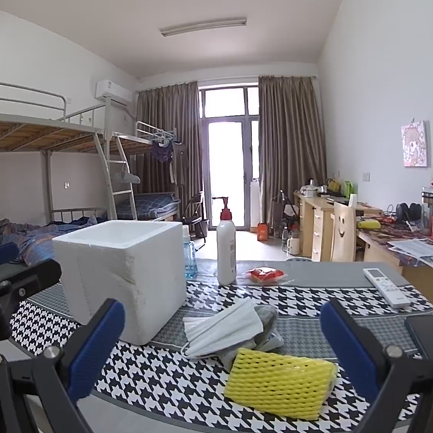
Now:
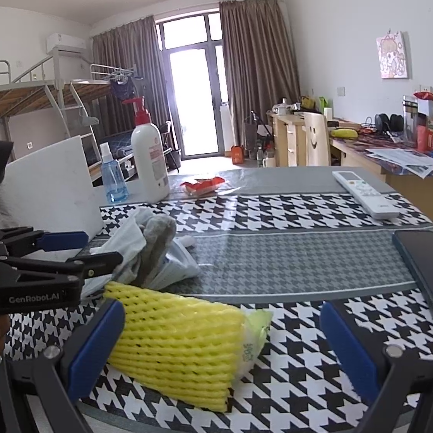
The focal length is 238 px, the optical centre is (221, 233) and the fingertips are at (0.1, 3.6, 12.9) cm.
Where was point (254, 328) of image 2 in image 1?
[334, 374]
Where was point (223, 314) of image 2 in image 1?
[323, 365]
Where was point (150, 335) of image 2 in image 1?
[276, 379]
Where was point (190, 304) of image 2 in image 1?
[302, 361]
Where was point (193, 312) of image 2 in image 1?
[305, 365]
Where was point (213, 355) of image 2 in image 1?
[316, 388]
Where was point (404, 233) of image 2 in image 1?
[413, 317]
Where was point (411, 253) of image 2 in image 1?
[416, 330]
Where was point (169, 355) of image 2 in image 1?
[288, 389]
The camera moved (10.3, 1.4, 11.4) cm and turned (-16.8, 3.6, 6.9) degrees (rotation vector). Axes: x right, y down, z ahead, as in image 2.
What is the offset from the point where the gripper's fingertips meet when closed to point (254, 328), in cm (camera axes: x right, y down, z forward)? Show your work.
Match in image 1: (334, 374)
Lens distortion: too large to triangulate
Depth by eye ~ 13.8 cm
Right of the camera ~ 2.0 cm
Down from the camera ~ 5.9 cm
From the fingertips = (right, down, depth) - fingertips = (2.0, 5.9, 13.8) - (0.1, 3.6, 12.9) = (1.9, 2.3, 0.9) cm
Would the fingertips close on that exact spot? no
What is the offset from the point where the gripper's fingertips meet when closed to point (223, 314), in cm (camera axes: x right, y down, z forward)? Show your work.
Match in image 1: (323, 365)
Lens distortion: too large to triangulate
Depth by eye ~ 12.9 cm
Right of the camera ~ 0.1 cm
Down from the camera ~ 4.6 cm
From the fingertips = (right, down, depth) - fingertips = (0.1, 4.6, 12.9) - (0.1, 3.6, 12.9) = (0.0, 1.0, 0.0) cm
Would the fingertips close on that exact spot? yes
